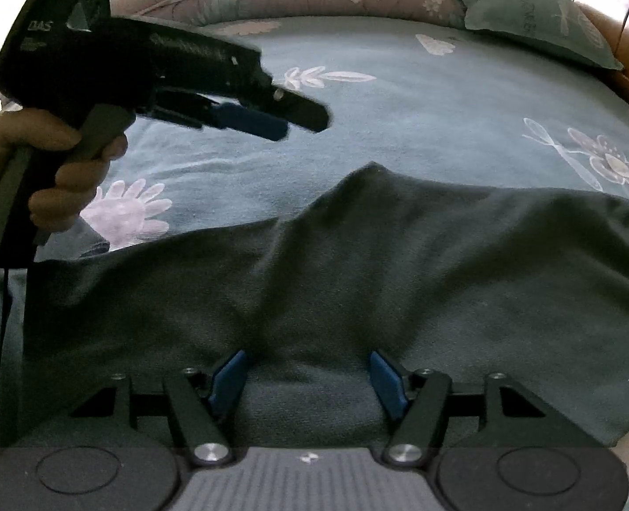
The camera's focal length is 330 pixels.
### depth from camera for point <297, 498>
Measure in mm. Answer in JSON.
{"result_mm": 43}

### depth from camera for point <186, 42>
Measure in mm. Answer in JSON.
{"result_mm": 103}

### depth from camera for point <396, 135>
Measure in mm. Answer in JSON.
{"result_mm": 275}

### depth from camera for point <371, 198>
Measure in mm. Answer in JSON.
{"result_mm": 201}

